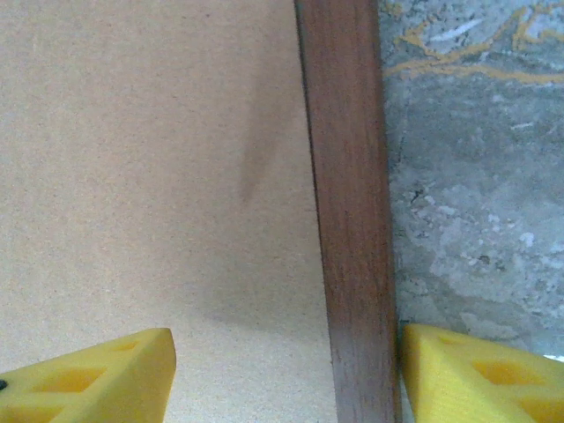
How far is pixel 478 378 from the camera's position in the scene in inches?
2.48

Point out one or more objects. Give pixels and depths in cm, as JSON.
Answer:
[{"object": "board", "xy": [150, 175], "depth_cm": 11.7}, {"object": "moulding", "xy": [348, 221], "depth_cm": 8.9}]

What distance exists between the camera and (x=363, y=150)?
8.5cm

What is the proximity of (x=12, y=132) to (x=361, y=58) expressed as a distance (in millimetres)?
141

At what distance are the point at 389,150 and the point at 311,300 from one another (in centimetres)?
4.9

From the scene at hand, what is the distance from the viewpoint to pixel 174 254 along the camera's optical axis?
11.9cm

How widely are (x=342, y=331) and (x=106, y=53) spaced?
4.67 inches

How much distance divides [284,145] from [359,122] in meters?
0.024

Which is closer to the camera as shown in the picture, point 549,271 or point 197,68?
point 549,271

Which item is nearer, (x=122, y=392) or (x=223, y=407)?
(x=122, y=392)

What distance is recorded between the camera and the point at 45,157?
13.6 centimetres

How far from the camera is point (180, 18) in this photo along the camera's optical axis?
104mm

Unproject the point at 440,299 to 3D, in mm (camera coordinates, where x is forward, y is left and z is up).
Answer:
(89, -41, -23)

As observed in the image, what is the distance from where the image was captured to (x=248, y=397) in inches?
4.50

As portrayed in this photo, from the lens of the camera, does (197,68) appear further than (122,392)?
Yes

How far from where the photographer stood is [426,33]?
80 mm

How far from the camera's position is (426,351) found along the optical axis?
0.078 m

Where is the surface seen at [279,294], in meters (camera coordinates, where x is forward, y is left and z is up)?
(0.107, 0.001, -0.026)
